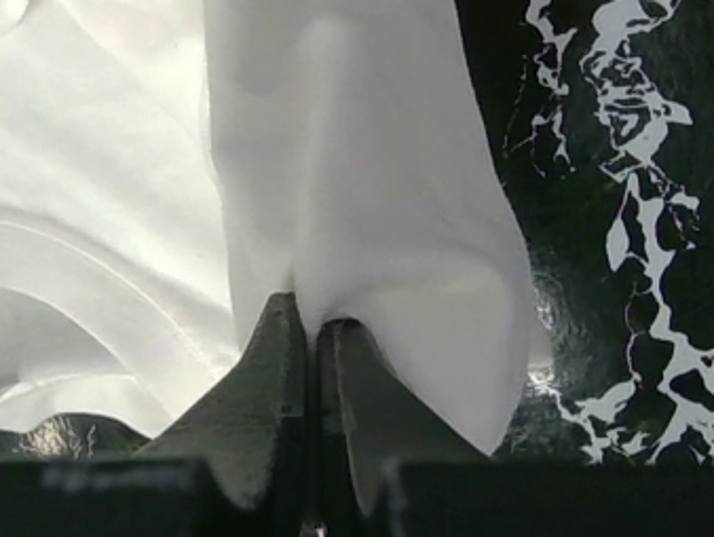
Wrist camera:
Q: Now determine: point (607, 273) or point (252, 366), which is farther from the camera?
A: point (607, 273)
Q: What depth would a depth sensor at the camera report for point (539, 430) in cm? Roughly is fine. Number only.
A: 28
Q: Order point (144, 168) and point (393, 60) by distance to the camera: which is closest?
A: point (393, 60)
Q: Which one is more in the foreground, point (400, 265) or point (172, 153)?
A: point (400, 265)
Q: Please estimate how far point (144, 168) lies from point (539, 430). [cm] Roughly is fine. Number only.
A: 15
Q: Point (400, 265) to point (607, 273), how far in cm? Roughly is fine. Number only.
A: 12
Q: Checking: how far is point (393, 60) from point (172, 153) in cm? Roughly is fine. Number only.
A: 9
